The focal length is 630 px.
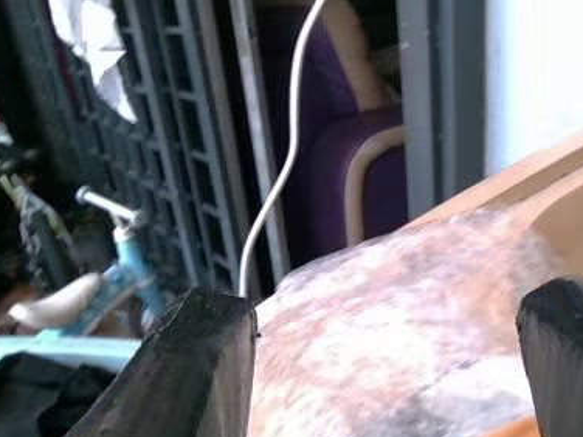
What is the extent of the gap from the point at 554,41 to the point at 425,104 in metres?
0.166

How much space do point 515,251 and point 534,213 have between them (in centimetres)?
3.6

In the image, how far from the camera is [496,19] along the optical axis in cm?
68.9

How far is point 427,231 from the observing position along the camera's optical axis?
0.253m

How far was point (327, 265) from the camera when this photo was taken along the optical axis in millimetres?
251

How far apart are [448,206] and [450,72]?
0.488 meters

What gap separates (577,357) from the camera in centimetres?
7.4

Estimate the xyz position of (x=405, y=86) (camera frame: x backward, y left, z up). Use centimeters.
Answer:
(-77.3, -14.0, 16.0)

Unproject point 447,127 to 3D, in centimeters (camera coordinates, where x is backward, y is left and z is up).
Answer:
(-75.3, -18.8, 10.8)

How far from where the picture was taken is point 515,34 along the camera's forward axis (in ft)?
2.223

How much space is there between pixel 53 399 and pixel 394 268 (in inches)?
17.37

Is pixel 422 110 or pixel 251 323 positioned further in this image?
pixel 422 110

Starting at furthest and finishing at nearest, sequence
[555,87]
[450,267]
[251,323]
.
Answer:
[555,87]
[450,267]
[251,323]

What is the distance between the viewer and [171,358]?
0.239ft

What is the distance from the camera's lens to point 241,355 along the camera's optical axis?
0.094 m

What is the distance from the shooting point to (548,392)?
9.0 centimetres

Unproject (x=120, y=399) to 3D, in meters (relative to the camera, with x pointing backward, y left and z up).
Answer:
(-0.067, 0.018, -0.019)

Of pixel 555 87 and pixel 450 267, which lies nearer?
pixel 450 267

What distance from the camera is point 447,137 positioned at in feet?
2.485

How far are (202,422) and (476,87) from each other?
727mm

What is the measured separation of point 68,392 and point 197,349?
550 millimetres

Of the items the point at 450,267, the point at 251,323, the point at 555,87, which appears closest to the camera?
the point at 251,323
